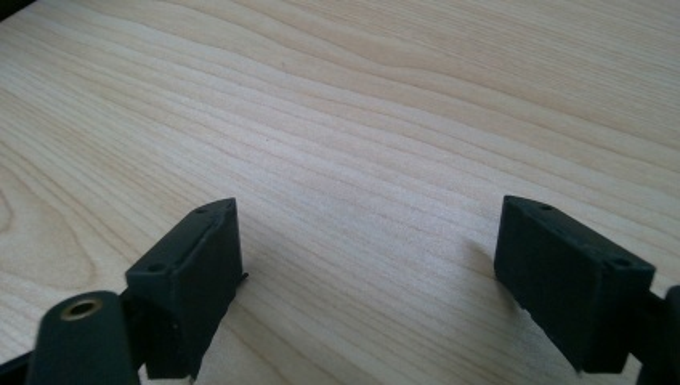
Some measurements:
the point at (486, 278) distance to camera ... 4.1 in
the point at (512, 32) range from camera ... 6.2 in
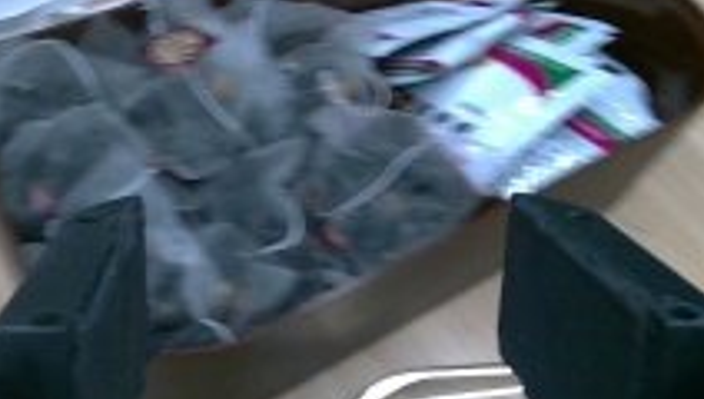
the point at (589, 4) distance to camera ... 12.4 in
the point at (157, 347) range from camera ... 6.9 in
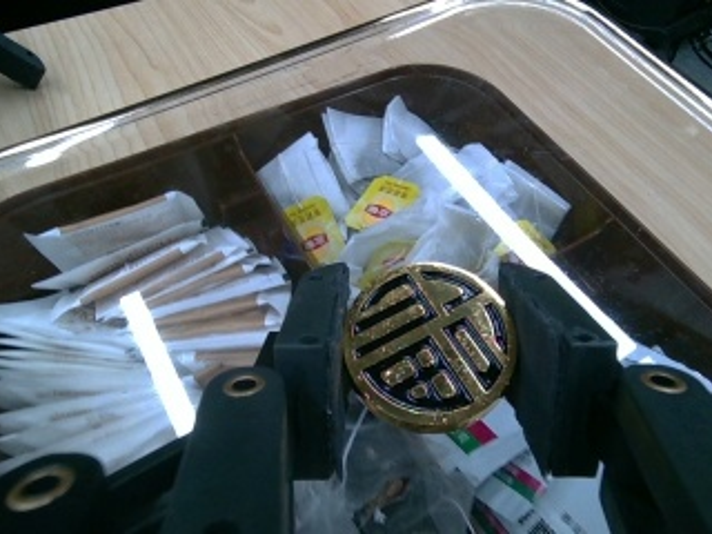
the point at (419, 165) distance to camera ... 9.3 in
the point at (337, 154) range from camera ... 9.3 in
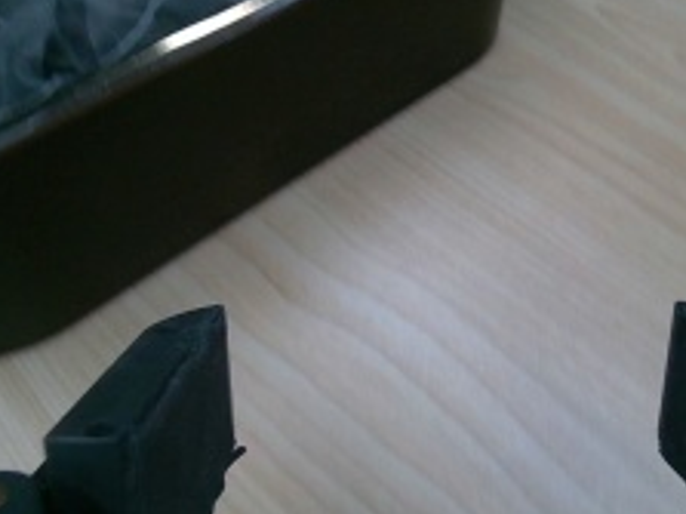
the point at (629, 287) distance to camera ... 7.8 in
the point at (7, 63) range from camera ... 7.1 in
